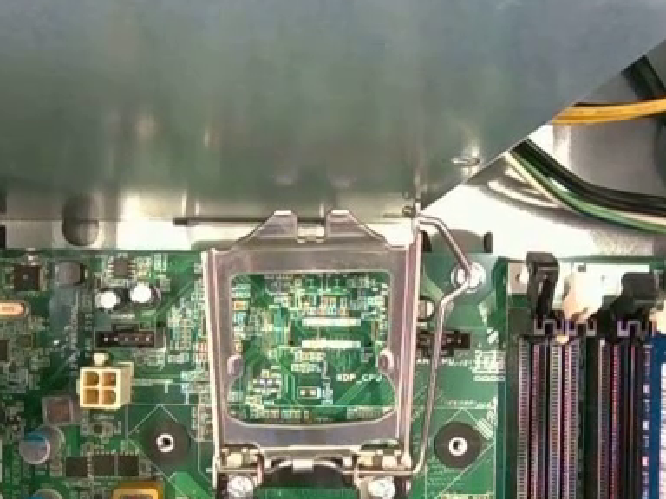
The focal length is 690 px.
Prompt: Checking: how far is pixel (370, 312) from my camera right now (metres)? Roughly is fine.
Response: 0.18

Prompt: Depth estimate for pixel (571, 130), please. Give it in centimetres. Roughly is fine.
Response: 20

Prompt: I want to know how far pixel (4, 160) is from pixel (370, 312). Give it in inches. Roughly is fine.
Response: 4

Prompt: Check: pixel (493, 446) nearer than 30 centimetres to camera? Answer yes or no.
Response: yes

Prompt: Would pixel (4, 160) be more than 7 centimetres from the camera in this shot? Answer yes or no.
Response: yes

